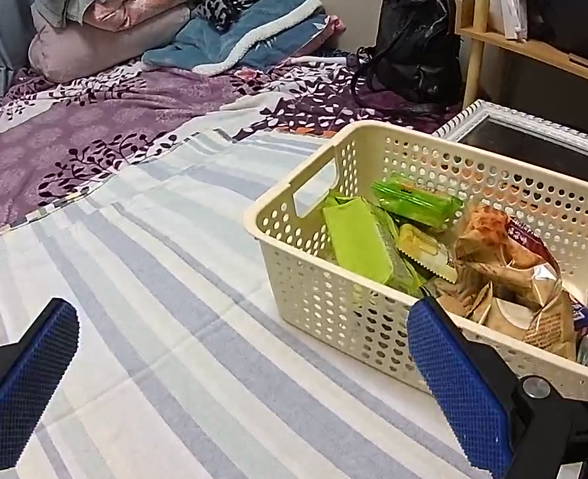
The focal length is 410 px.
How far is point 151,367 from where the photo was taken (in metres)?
0.32

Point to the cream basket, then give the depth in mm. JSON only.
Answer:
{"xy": [384, 325], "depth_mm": 267}

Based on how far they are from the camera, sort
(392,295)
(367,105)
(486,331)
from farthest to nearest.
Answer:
(367,105), (392,295), (486,331)

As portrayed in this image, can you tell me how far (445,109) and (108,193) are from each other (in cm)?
71.3

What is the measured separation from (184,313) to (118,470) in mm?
156

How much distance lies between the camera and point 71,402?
285 millimetres

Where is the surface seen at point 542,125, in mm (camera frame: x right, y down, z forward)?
(439, -178, 601)

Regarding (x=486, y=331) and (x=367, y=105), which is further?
(x=367, y=105)

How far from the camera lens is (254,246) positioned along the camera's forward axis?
1.385 feet

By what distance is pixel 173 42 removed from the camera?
1.26 m

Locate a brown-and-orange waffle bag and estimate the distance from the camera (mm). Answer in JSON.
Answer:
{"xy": [504, 258], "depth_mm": 264}

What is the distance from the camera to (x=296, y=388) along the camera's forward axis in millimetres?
298

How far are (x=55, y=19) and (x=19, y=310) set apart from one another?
1121 millimetres

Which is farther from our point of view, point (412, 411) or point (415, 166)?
point (415, 166)

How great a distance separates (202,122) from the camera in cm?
85.8

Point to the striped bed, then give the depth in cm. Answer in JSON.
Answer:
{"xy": [176, 385], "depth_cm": 30.2}

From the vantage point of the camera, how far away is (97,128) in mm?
885

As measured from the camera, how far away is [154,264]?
41.6 cm

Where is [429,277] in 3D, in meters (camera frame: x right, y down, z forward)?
(0.105, 0.031, 0.308)

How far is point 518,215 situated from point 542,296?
140 millimetres
